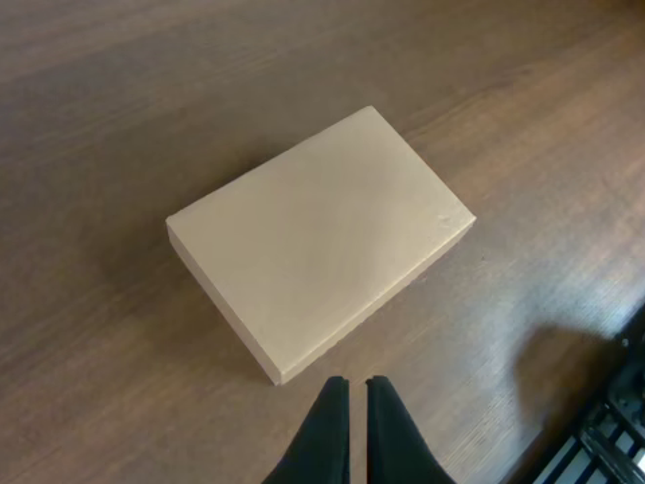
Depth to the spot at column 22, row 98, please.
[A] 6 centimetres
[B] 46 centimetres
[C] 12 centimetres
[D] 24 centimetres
B
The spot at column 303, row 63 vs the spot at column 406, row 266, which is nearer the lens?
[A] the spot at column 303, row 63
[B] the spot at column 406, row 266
B
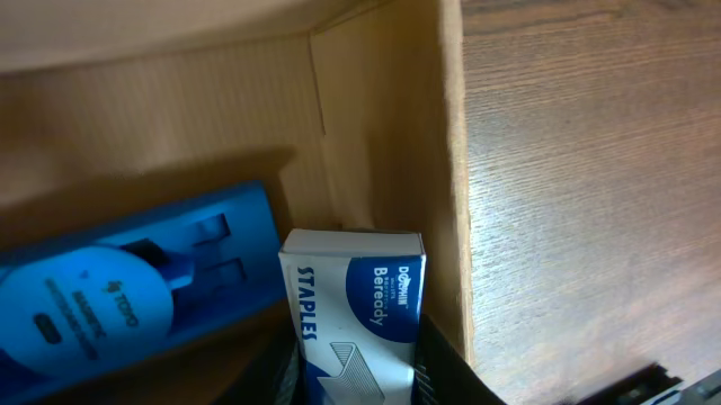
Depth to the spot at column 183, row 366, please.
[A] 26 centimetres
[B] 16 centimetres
B
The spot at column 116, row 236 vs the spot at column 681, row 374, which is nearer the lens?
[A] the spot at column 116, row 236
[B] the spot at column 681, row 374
A
